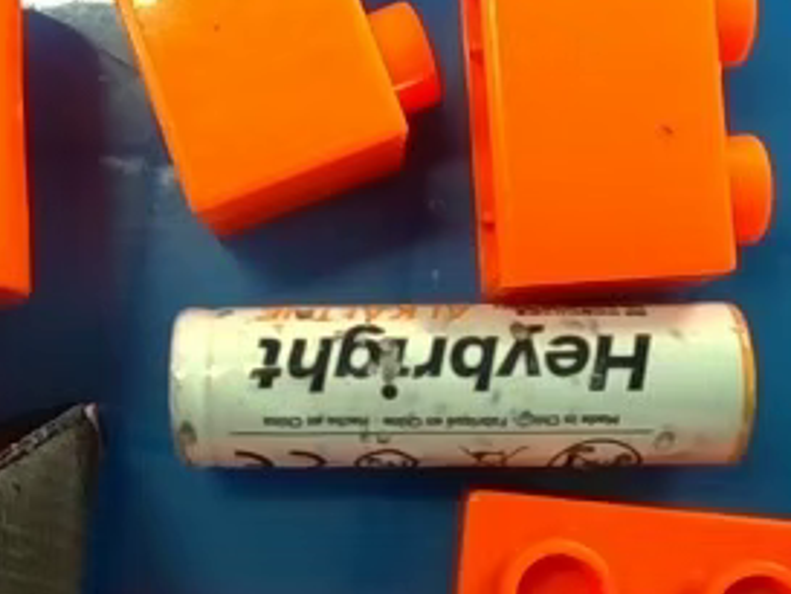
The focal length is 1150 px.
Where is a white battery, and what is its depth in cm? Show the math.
Position in the image: (459, 389)
Opposite edges: (169, 390), (751, 384)
Size in the image = √((751 − 169)² + (390 − 384)²) = 582 px
Physical size ≈ 4.9 cm
Distance = focal length × physical size ÷ size in the image = 1150 × 4.9 ÷ 582 = 9.7 cm
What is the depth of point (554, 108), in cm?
9.1
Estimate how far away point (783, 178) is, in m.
0.11
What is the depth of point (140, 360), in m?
0.11
